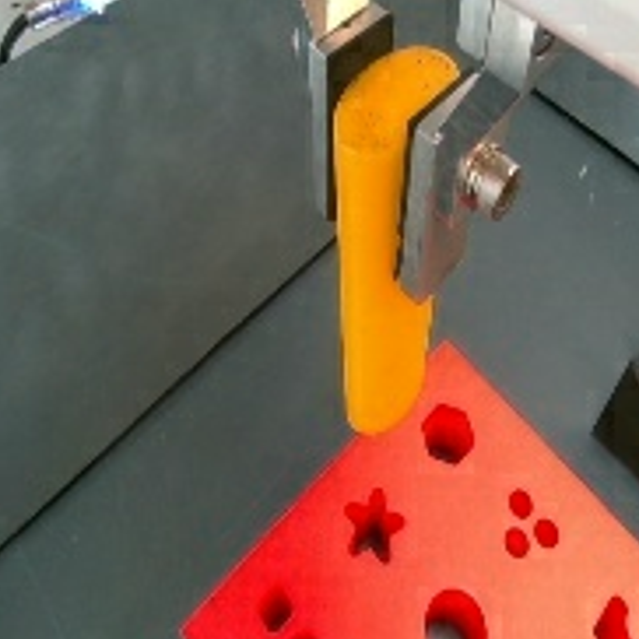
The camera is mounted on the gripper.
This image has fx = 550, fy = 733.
For this image, determine the depth of the red block at <475, 605>. (in centimeters)
Answer:
31.5 cm
